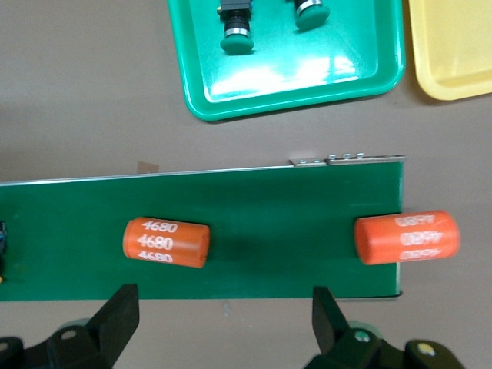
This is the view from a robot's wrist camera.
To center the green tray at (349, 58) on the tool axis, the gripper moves 0.133 m to the right and 0.188 m up.
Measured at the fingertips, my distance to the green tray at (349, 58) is 0.310 m.
